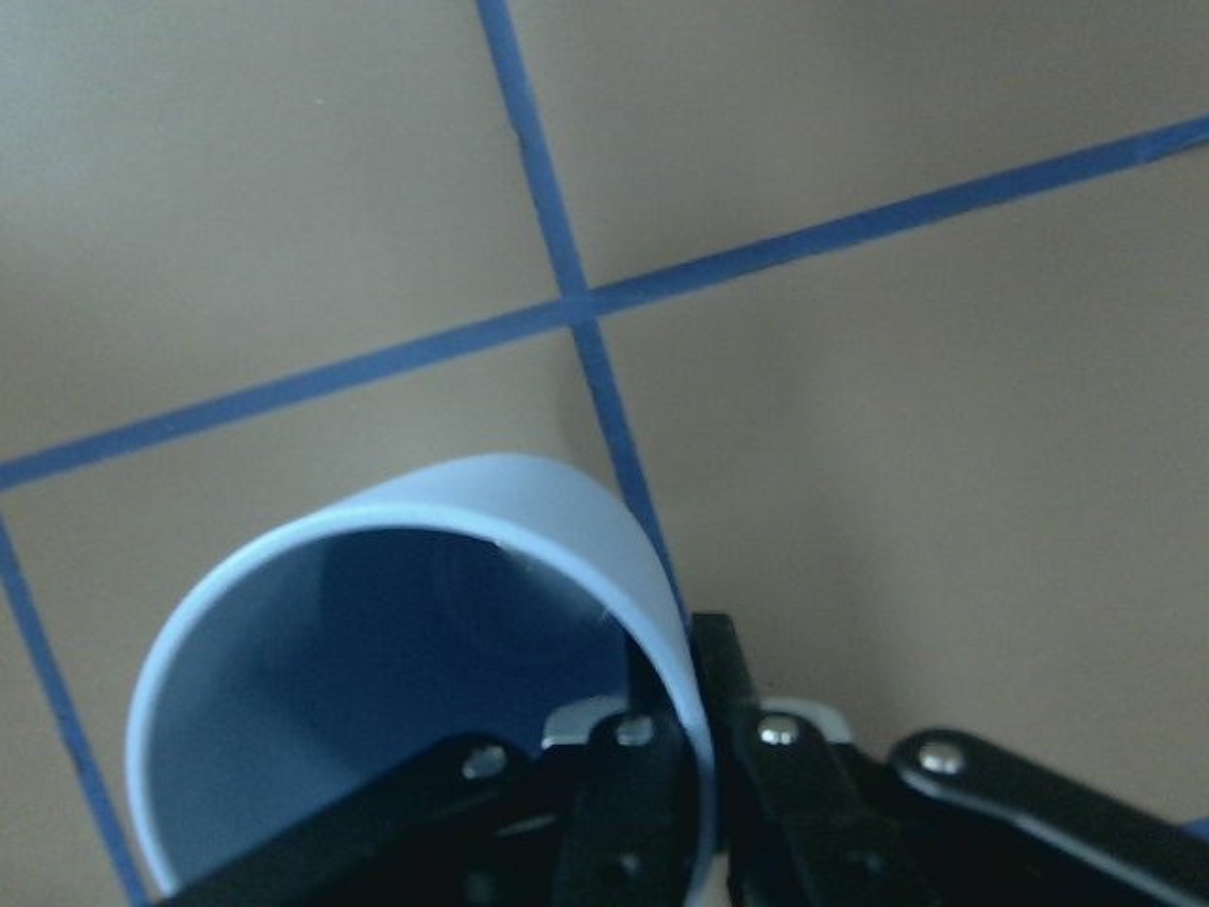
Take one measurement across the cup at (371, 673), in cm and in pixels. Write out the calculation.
Real size ≈ 7.9 cm
Edges: (140, 674), (691, 672)
Size in pixels = √((691 − 140)² + (674 − 672)²) = 551 px
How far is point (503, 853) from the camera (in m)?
0.10
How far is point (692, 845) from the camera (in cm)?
11.6
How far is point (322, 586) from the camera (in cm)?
17.5
